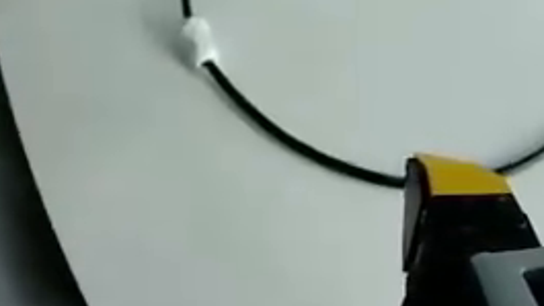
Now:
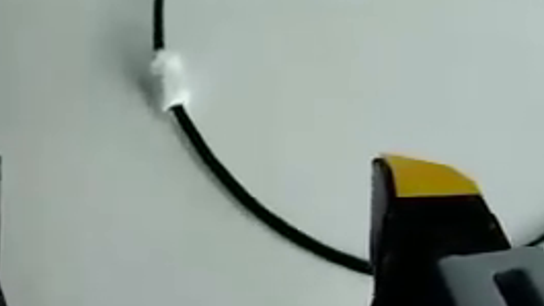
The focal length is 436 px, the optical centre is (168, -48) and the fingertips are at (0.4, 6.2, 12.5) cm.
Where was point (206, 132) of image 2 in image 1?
[235, 82]
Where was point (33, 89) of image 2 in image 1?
[77, 66]
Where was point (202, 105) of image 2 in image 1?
[233, 63]
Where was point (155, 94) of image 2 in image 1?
[188, 55]
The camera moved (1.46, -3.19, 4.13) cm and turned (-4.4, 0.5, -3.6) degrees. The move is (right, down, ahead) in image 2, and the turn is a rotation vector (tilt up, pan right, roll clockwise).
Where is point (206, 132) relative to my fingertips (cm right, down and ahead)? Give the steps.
Match in image 1: (235, 82)
Lens distortion: noticeable, but triangulation still works here
Corrected for the turn = (235, 82) rotated by (4.4, -0.5, 3.6) degrees = (223, 50)
Shift in y = 50 − 132 = -82 px
Pixels from centre = 50 − (-48) = 98 px
Depth = (focal length × move down − pixels from centre × move ahead) / shift = (436 × (-3.19) − 98 × 4.13) / (-82) = (-1390.84 − 404.74) / (-82) = -1795.58 / (-82) = 21.9 cm
Right of the camera ≈ 2.0 cm
Down from the camera ≈ 9.7 cm
From the fingertips = (right, down, depth) − fingertips = (2.0, 9.7, 21.9) − (0.4, 6.2, 12.5) = (1.6, 3.5, 9.4) cm
Between the fingers? no
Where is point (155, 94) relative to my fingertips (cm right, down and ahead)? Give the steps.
Match in image 1: (188, 55)
Lens distortion: small
Corrected for the turn = (188, 55) rotated by (4.4, -0.5, 3.6) degrees = (179, 21)
Shift in y = 21 − 94 = -73 px
Pixels from centre = 21 − (-48) = 69 px
Depth = (focal length × move down − pixels from centre × move ahead) / shift = (436 × (-3.19) − 69 × 4.13) / (-73) = (-1390.84 − 284.97) / (-73) = -1675.81 / (-73) = 23.0 cm
Right of the camera ≈ -0.7 cm
Down from the camera ≈ 7.8 cm
From the fingertips = (right, down, depth) − fingertips = (-0.7, 7.8, 23.0) − (0.4, 6.2, 12.5) = (-1.1, 1.6, 10.5) cm
Between the fingers? no
